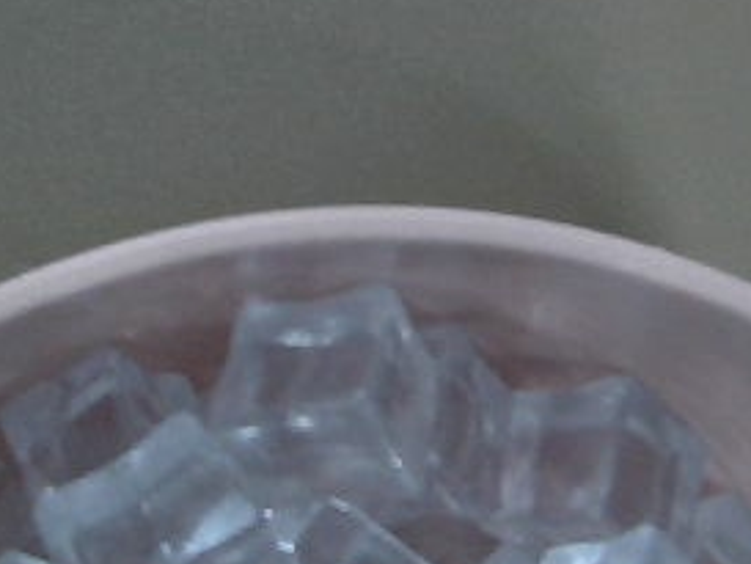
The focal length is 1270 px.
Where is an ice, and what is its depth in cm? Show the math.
Position in the image: (323, 400)
Opposite edges: (226, 360), (431, 413)
Apparent size = √((431 - 226)² + (413 - 360)²) = 212 px
Physical size ≈ 2.9 cm
Depth = focal length × physical size / apparent size = 1270 × 2.9 / 212 = 17.4 cm
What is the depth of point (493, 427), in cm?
17.6
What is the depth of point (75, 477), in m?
0.171
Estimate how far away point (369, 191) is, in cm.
23.1
